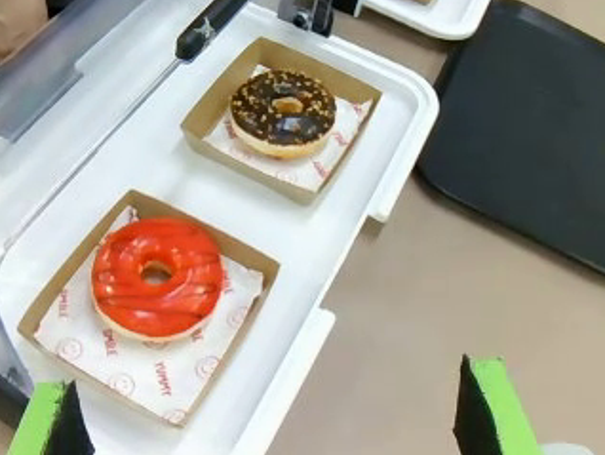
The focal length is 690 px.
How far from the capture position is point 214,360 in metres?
0.465

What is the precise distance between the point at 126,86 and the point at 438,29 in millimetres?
331

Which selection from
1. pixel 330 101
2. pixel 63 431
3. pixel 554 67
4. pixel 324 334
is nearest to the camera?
pixel 63 431

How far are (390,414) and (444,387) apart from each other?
4.8cm

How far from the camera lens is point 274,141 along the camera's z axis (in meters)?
0.557

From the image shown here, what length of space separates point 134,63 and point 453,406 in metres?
0.403

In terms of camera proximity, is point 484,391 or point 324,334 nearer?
point 484,391

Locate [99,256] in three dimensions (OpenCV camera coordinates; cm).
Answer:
(-14.1, 2.1, 46.6)

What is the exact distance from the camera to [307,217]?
544mm

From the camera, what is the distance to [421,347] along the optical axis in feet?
1.674

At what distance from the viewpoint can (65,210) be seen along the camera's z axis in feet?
1.674

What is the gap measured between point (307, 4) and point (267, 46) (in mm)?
59

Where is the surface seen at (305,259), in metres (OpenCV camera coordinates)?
(0.002, 0.025, 0.521)

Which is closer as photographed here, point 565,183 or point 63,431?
point 63,431

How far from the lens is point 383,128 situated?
23.89 inches

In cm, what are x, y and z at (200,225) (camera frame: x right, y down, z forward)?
(-7.4, -0.1, 49.9)

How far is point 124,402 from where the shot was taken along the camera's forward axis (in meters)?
0.431

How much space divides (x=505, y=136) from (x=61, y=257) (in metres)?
0.426

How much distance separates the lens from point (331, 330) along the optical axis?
50.5 centimetres

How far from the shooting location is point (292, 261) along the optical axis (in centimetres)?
51.8

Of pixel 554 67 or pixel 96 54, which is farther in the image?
pixel 554 67

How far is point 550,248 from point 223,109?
0.313m

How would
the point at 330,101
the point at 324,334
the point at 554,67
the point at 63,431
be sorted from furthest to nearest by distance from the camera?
the point at 554,67
the point at 330,101
the point at 324,334
the point at 63,431
